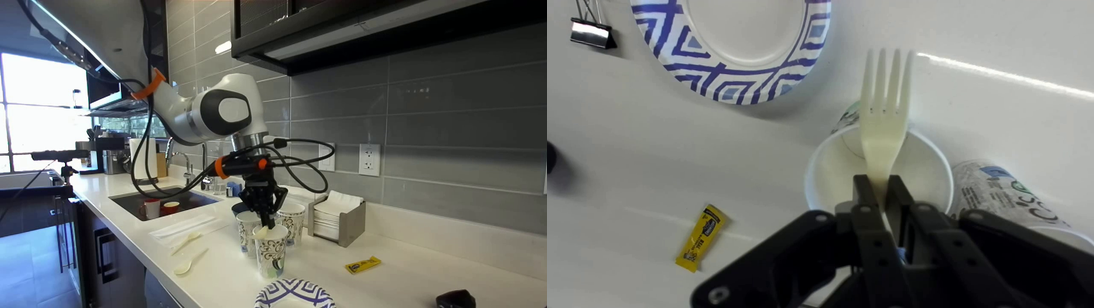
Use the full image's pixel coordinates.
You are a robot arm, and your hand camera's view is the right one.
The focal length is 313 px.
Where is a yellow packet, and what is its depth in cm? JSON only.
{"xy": [700, 239], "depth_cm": 36.7}
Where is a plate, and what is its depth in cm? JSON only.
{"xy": [734, 88], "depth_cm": 25.6}
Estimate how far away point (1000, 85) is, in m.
0.258
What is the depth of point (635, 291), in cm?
44.1
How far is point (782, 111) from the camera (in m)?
0.292
